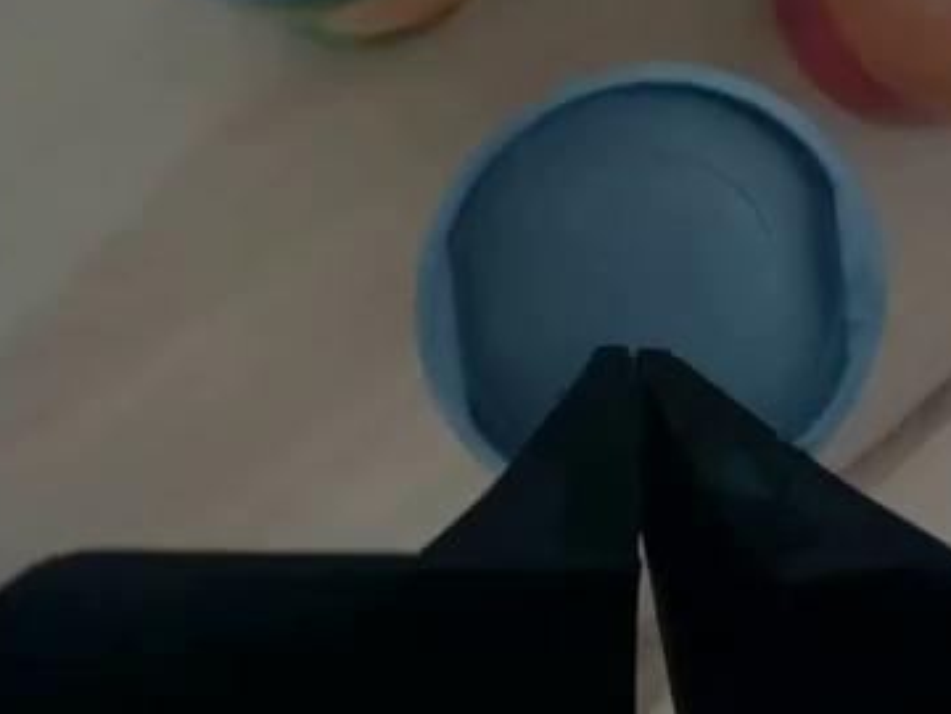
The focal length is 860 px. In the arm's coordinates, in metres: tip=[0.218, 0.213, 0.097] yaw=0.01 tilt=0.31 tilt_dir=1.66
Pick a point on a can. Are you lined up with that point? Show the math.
Can: at (643, 268)
Going straight down, the gripper lands at: (630, 330)
Offset right in the image ≈ 0.000 m
Offset up in the image ≈ 0.016 m
Image right, in the arm's axes = (cos(yaw), sin(yaw)) = (cos(0.01), sin(0.01)) = (1.000, 0.010)
Image up, in the arm's axes = (-sin(yaw), cos(yaw)) = (-0.010, 1.000)
Move = offset right * image right + offset up * image up = 0.000 * (1.000, 0.010) + 0.016 * (-0.010, 1.000) = (0.000, 0.016) m
Target = tip + move = (0.218, 0.213) + (0.000, 0.016) = (0.218, 0.229) m
Distance to move = sqrt(0.000^2 + 0.016^2) = 0.016 m
Lined up (within 0.02 m)? 0.016 < 0.02, so yes
